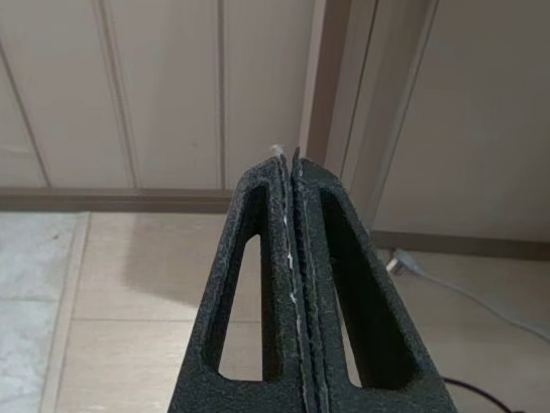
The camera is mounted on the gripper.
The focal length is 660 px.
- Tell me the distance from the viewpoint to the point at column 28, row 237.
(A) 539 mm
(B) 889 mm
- (B)
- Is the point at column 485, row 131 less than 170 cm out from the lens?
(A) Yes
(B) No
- (A)
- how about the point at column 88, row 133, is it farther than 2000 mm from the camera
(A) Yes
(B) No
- (B)
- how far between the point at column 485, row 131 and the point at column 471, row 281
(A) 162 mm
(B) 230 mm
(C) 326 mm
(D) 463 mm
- (B)
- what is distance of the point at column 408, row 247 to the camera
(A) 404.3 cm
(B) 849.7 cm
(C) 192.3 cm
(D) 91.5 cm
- (D)
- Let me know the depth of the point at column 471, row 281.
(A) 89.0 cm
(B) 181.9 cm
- (A)
